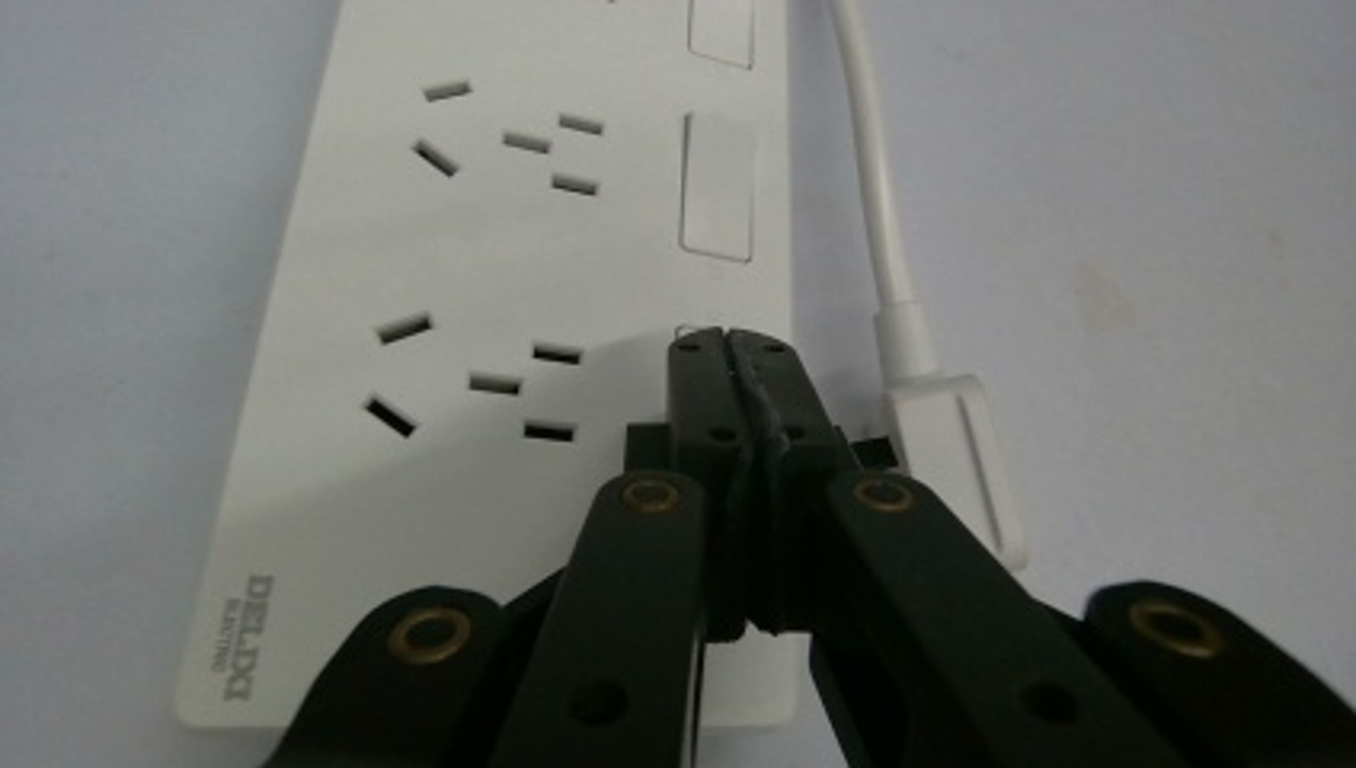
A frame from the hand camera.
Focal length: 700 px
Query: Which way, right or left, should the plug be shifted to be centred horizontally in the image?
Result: Left.
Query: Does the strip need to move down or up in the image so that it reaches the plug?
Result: Down.
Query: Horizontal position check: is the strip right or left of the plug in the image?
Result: Left.
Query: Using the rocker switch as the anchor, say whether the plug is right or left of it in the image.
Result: Right.
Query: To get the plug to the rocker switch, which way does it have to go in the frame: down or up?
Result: Up.
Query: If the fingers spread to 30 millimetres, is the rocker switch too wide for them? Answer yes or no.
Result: No.
